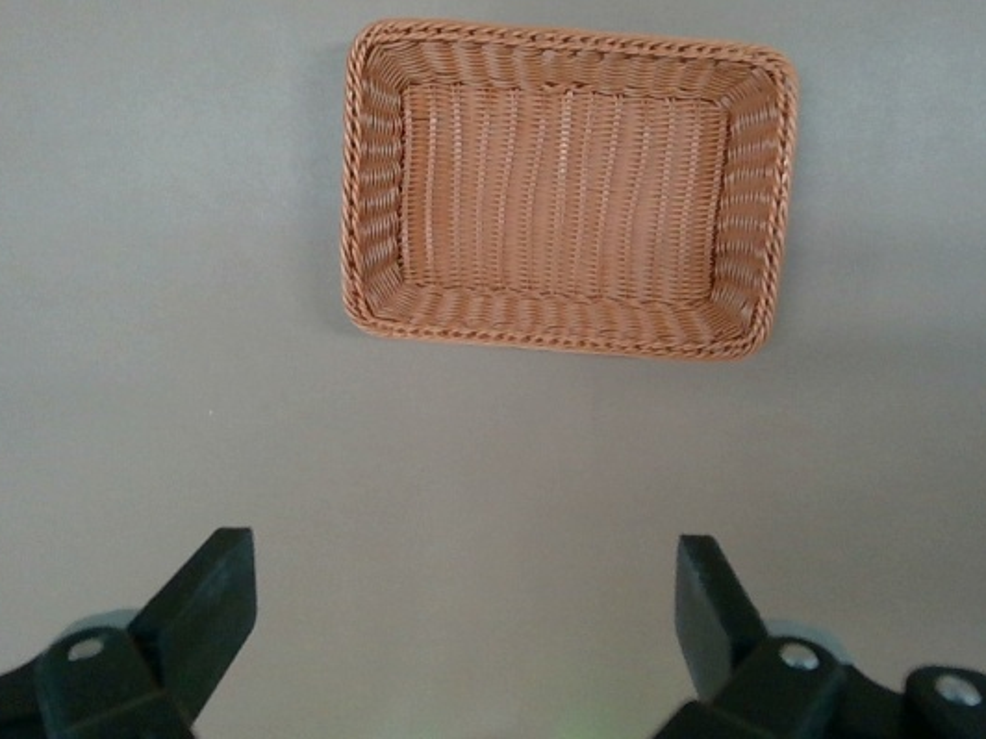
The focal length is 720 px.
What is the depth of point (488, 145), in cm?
60.7
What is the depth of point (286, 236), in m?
0.620
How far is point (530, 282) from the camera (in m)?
0.625
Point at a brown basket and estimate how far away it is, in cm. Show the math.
Pixel: (562, 187)
Opposite edges: (345, 173), (787, 206)
Span in pixels = √((787 - 345)² + (206 - 173)²) = 443 px
Physical span ≈ 34.0 cm
Depth = focal length · physical span / span in pixels = 720 · 34.0 / 443 = 55.3 cm
